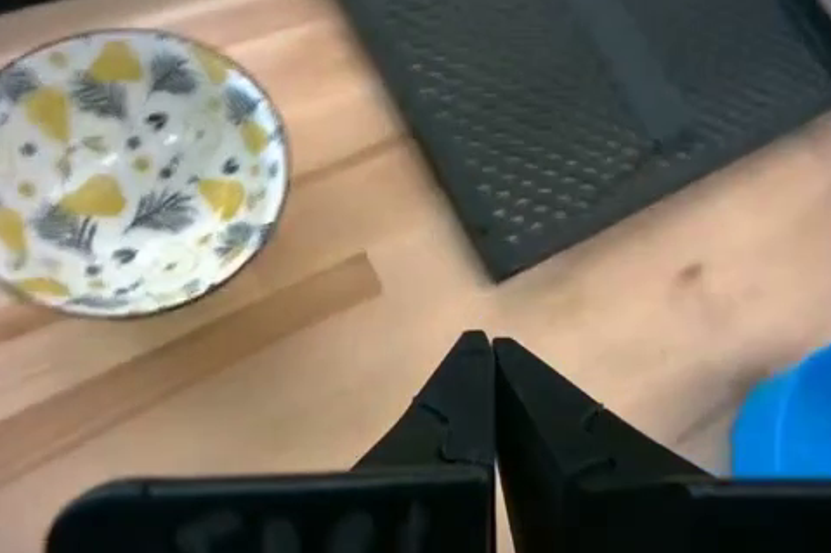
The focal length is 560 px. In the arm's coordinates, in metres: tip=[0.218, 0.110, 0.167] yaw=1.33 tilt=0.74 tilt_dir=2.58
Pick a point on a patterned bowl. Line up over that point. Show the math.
Patterned bowl: at (115, 160)
Where the gripper would land: (370, 420)
Offset right in the picture ~ -0.124 m
Offset up in the picture ~ 0.110 m
Picture right, in the arm's axes = (cos(yaw), sin(yaw)) = (cos(1.33), sin(1.33)) = (0.238, 0.971)
Picture up, in the arm's axes = (-sin(yaw), cos(yaw)) = (-0.971, 0.238)
Move = offset right * picture right + offset up * picture up = -0.124 * (0.238, 0.971) + 0.110 * (-0.971, 0.238) = (-0.136, -0.094) m
Goal = tip + move = (0.218, 0.110) + (-0.136, -0.094) = (0.082, 0.016) m
Length of the move = sqrt((-0.136)**2 + (-0.094)**2) = 0.165 m
Lined up already (within 0.02 m)? 0.165 >= 0.02, so no
